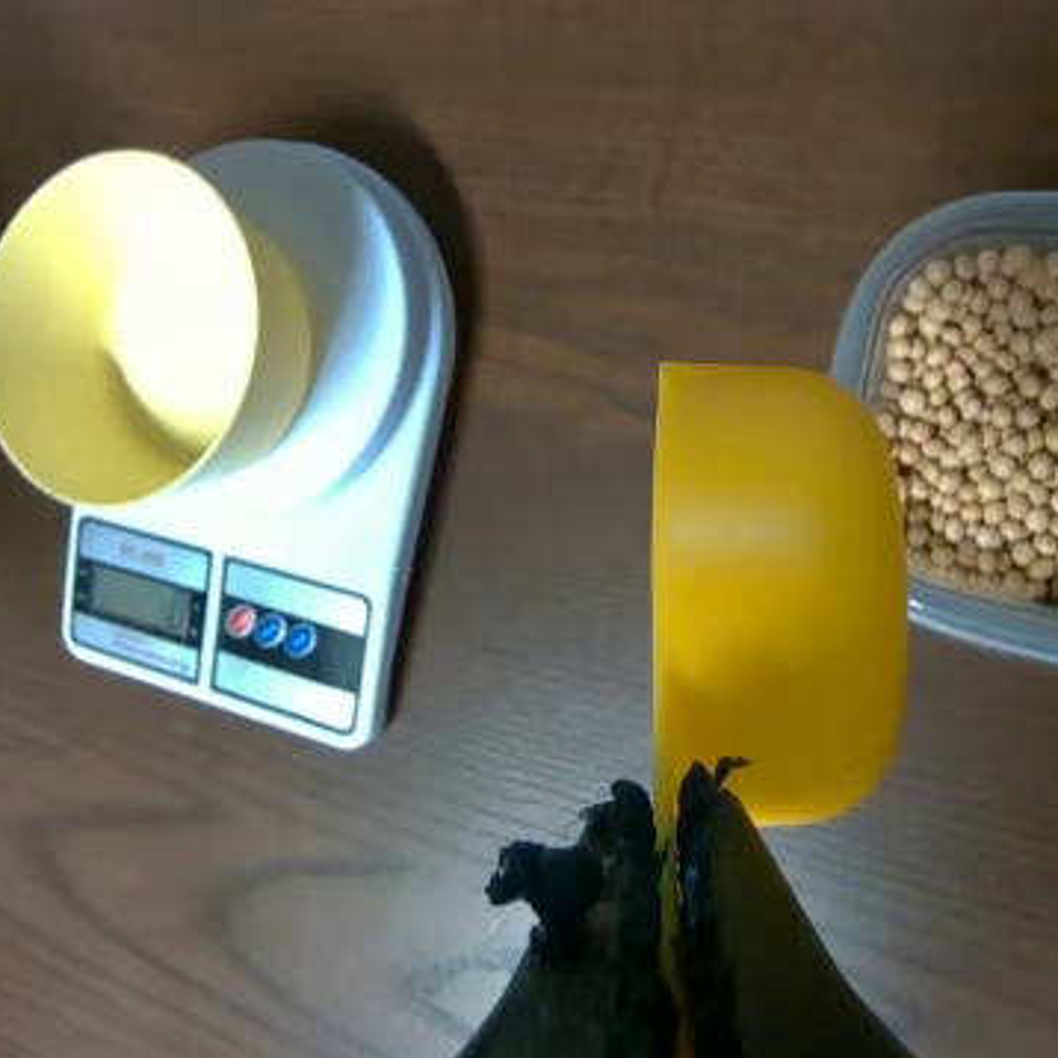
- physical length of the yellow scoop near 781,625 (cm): 5.5
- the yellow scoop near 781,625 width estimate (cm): 3.0
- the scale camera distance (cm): 37.1
